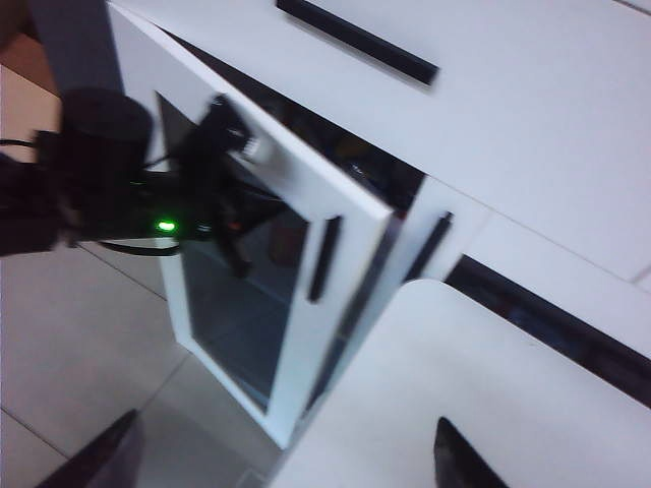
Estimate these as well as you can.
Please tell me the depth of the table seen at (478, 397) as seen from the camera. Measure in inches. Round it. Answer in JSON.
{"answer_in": 17}

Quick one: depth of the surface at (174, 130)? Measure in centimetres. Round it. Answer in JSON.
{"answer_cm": 60}

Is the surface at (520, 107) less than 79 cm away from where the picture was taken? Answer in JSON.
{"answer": true}

